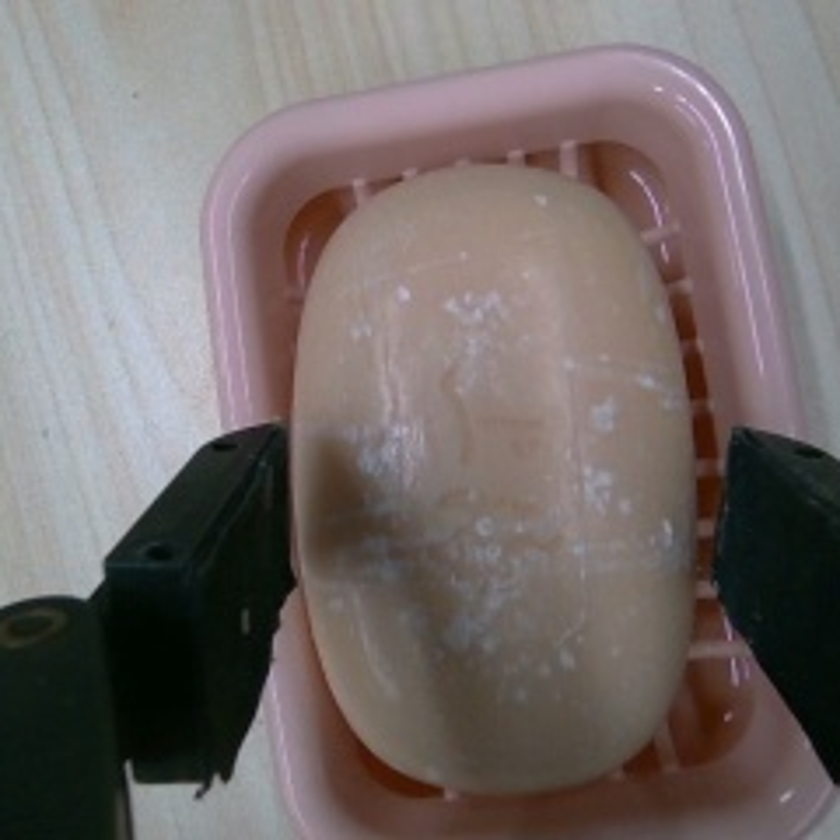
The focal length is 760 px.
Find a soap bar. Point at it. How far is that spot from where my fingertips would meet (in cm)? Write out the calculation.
Where the fingertips would meet: at (489, 463), depth ≈ 11.2 cm
Soap bar: at (495, 432), depth ≈ 10.2 cm
Forward = object depth - fingertip depth = 10.2 - 11.2 = -1.0 cm
Right of the fingertips ≈ 0.0 cm
Down from the fingertips ≈ -0.5 cm
Straight-line distance = √(forward² + right² + down²) = √((-1.0)² + 0.0² + (-0.5)²) = 1.1 cm
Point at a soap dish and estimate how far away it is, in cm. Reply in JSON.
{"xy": [614, 113], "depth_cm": 11.6}
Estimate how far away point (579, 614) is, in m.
0.101
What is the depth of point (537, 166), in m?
0.122
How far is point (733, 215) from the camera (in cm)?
11.2
